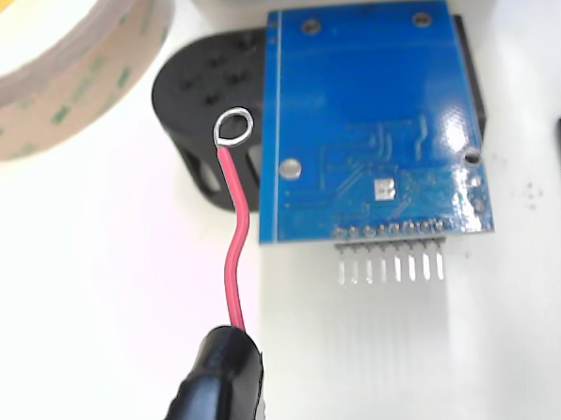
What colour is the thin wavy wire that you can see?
Pinkish red

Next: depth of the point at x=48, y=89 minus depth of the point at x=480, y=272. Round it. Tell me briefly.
5 centimetres behind.

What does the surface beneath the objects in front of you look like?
A plain white surface

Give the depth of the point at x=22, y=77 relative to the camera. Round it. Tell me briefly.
Roughly 35 centimetres.

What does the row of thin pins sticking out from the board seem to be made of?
Metal

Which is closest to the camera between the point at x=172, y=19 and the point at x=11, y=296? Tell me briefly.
The point at x=11, y=296 is the nearer one.

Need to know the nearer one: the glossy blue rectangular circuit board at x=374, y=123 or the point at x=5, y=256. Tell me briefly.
Looks like the glossy blue rectangular circuit board at x=374, y=123.

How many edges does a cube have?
Twelve

